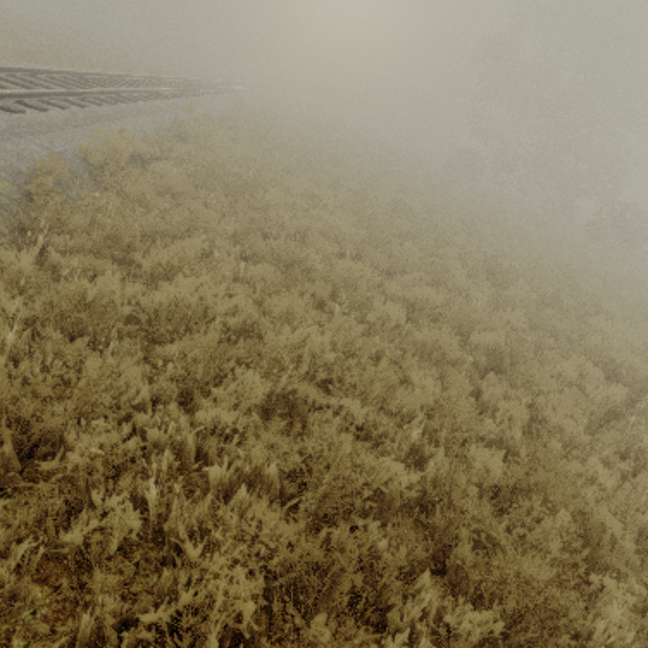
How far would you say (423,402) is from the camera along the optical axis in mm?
5573

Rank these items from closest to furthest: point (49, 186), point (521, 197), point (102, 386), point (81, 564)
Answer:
point (81, 564)
point (102, 386)
point (49, 186)
point (521, 197)

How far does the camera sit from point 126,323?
242 inches

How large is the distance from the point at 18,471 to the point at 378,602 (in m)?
2.45

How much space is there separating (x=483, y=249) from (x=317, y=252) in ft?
27.4

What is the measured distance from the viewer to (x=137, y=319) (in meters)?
6.19

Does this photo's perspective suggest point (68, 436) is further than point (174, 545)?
Yes

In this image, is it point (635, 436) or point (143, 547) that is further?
point (635, 436)

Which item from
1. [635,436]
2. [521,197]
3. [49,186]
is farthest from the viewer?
[521,197]

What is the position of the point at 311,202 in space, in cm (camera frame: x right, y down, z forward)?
(-24, -295, 1332)

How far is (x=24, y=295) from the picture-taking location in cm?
557

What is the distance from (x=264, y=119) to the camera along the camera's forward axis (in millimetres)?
29635

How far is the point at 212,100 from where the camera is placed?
2905 cm

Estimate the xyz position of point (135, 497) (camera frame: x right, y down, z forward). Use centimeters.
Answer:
(-118, 111, 382)

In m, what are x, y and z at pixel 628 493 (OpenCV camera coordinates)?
(3.23, 1.80, 5.52)

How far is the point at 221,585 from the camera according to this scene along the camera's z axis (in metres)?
2.86

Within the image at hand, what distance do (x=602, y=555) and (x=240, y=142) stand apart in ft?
57.2

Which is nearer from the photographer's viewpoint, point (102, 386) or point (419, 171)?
point (102, 386)

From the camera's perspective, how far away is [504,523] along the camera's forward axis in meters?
4.24
